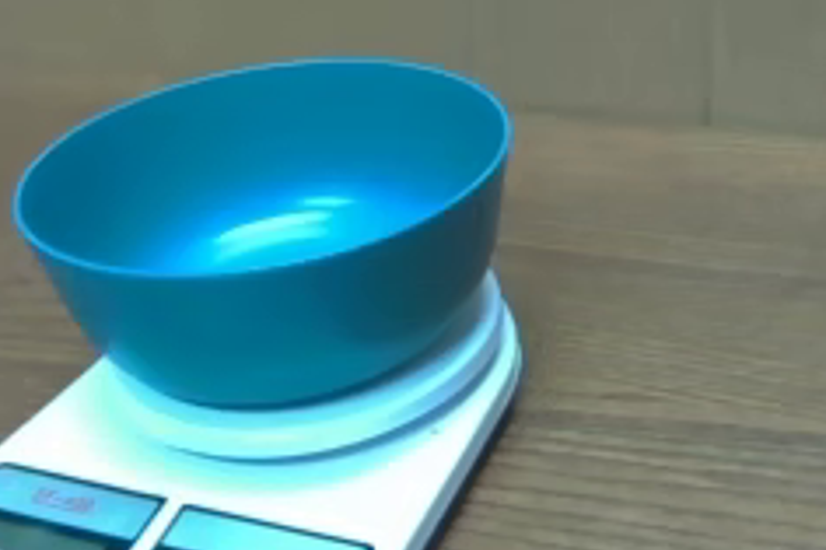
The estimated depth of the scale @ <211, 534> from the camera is 33.9 centimeters.
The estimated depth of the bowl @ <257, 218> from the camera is 46.2 centimeters.
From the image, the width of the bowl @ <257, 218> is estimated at 13.7 centimeters.
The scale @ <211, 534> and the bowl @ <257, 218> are 15.2 centimeters apart.
